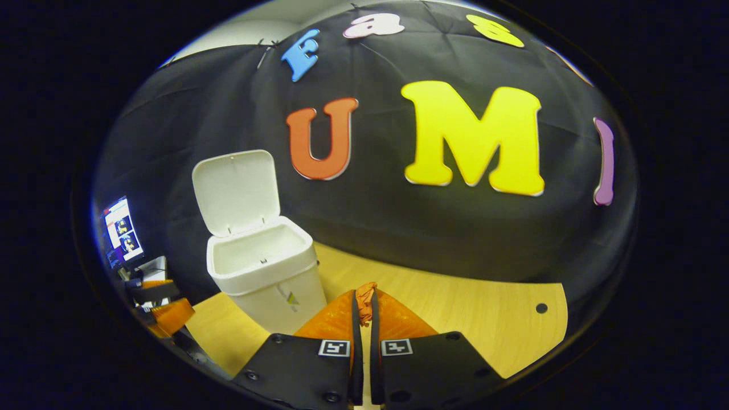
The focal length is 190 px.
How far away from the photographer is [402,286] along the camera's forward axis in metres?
0.498

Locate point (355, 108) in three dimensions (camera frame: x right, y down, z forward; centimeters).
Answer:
(-2.8, -32.2, 43.2)

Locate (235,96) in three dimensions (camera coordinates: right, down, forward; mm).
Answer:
(-555, -555, 469)

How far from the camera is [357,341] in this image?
6.5 centimetres

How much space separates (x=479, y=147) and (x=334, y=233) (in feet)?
1.795

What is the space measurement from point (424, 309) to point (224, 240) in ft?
1.754

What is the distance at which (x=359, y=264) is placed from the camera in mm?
611

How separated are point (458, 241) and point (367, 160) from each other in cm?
35.1

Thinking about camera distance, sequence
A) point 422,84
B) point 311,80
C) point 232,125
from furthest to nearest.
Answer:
point 232,125
point 311,80
point 422,84

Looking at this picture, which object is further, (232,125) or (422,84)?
(232,125)

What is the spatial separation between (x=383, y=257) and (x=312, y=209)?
0.312 metres

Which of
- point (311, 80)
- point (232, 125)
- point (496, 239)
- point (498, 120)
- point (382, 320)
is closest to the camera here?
point (382, 320)

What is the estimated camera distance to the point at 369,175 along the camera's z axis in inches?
19.14

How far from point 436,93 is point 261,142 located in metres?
0.609

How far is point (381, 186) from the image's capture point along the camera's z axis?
482 mm

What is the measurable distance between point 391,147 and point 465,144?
0.598 feet

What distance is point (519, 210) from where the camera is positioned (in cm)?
32.1

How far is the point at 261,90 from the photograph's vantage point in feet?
1.518

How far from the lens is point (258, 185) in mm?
362

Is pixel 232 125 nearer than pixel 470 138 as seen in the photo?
No

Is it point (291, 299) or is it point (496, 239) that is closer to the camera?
point (291, 299)

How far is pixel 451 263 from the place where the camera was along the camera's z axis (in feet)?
1.599

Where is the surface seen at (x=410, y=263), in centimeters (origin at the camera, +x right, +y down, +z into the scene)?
(14.7, 19.4, 56.1)
